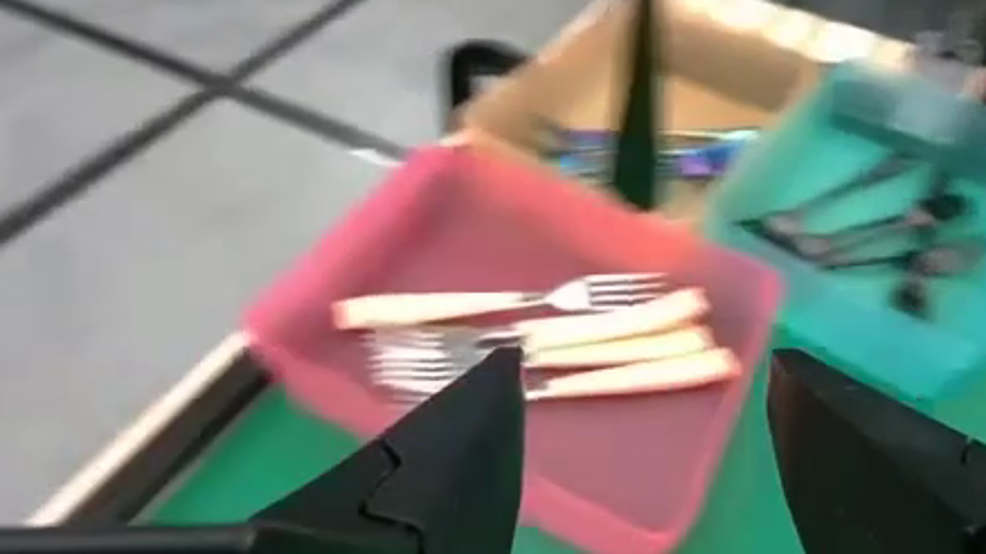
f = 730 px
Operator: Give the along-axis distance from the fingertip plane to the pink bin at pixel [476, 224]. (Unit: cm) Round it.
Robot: About 41 cm
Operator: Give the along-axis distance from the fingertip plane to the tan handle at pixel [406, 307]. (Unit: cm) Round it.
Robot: About 32 cm
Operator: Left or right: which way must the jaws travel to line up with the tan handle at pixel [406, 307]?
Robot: Left
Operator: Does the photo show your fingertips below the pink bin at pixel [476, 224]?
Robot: Yes
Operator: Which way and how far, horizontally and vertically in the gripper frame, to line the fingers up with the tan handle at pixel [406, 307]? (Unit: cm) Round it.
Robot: Left 12 cm and down 13 cm
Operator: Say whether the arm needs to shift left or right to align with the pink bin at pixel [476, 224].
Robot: Left
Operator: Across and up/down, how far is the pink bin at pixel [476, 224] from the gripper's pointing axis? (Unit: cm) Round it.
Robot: Left 9 cm and down 10 cm
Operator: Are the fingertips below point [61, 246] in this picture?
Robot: Yes
